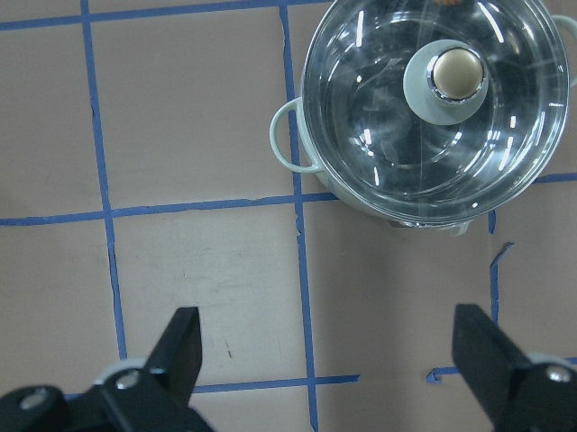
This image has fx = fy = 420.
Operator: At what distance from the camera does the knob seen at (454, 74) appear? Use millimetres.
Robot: about 314 mm
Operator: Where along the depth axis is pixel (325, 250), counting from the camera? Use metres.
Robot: about 0.52 m
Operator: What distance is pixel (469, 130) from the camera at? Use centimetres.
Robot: about 43 cm
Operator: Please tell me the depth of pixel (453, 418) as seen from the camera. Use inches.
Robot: about 21 in
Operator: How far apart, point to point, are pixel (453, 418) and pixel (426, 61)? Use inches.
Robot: about 18 in
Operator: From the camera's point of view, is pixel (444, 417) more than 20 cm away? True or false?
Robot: true
